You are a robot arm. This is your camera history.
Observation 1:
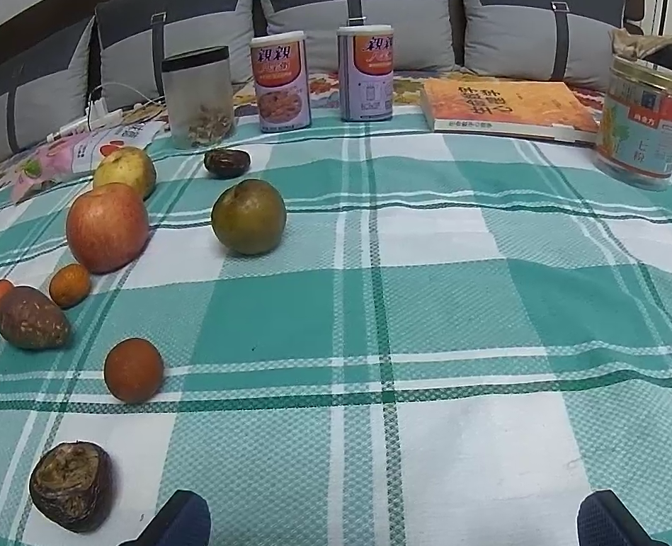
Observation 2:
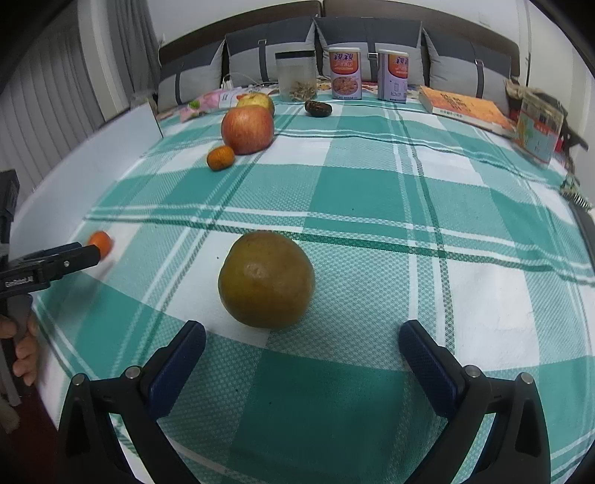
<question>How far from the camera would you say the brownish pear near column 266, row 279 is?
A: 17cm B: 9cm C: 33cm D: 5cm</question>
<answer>B: 9cm</answer>
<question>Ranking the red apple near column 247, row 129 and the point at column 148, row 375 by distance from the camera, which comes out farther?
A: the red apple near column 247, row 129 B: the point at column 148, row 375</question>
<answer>A: the red apple near column 247, row 129</answer>
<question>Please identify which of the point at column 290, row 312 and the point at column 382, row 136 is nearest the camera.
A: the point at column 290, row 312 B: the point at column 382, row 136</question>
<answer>A: the point at column 290, row 312</answer>
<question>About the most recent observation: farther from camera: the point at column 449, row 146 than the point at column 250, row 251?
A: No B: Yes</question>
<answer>B: Yes</answer>
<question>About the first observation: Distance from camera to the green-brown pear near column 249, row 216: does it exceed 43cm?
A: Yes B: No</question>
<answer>B: No</answer>
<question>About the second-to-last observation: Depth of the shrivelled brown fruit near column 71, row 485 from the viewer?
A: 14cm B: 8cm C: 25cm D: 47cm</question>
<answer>A: 14cm</answer>
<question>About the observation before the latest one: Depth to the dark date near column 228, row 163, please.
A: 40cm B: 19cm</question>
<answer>A: 40cm</answer>
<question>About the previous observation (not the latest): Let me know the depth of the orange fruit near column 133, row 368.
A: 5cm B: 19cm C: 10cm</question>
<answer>B: 19cm</answer>
